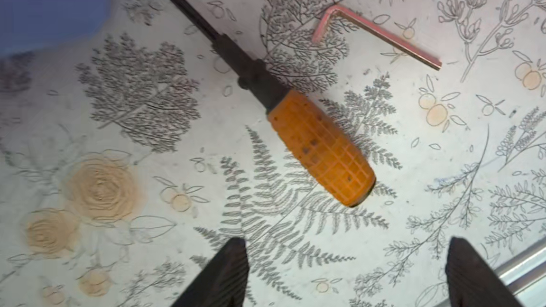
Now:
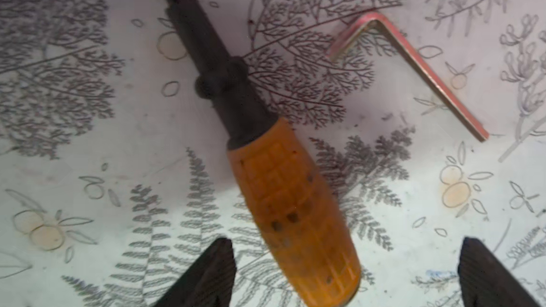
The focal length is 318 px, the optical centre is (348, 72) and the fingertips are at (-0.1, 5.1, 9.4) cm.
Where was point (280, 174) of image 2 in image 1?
[299, 119]
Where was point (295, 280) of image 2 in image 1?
[327, 184]
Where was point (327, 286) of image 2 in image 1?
[349, 183]
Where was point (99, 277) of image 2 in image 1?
[215, 224]
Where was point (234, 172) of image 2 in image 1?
[274, 129]
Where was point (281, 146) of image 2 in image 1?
[295, 103]
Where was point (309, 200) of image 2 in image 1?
[321, 128]
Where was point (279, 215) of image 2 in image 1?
[305, 142]
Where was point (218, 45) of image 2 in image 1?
[244, 56]
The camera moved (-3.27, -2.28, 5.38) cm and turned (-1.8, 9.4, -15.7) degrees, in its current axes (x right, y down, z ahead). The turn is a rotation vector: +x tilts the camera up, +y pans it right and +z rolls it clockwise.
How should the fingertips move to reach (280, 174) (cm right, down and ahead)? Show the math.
In image 1: (299, 119)
Lens distortion: small
Corrected for the turn = (299, 119) rotated by (1.8, -9.4, 15.7) degrees = (234, 88)
Shift in y = 88 - 174 = -86 px
Pixels from centre = 88 - 72 = 16 px
Depth = (focal length * move down - pixels from centre * move ahead) / shift = (318 * (-2.28) - 16 * 5.38) / (-86) = (-725.04 - 86.08) / (-86) = -811.12 / (-86) = 9.4 cm
Right of the camera ≈ -2.0 cm
Down from the camera ≈ 2.8 cm
Offset = (right, down, depth) - fingertips = (-2.0, 2.8, 9.4) - (-0.1, 5.1, 9.4) = (-1.9, -2.3, 0.0) cm
Between the fingers? no
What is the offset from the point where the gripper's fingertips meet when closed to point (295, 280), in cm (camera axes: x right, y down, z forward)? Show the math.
In image 1: (327, 184)
Lens distortion: small
Corrected for the turn = (327, 184) rotated by (1.8, -9.4, 15.7) degrees = (245, 159)
Shift in y = 159 - 280 = -121 px
Pixels from centre = 159 - 72 = 87 px
Depth = (focal length * move down - pixels from centre * move ahead) / shift = (318 * (-2.28) - 87 * 5.38) / (-121) = (-725.04 - 468.06) / (-121) = -1193.1 / (-121) = 9.9 cm
Right of the camera ≈ -1.6 cm
Down from the camera ≈ 6.0 cm
Offset = (right, down, depth) - fingertips = (-1.6, 6.0, 9.9) - (-0.1, 5.1, 9.4) = (-1.5, 0.9, 0.5) cm
Between the fingers? yes
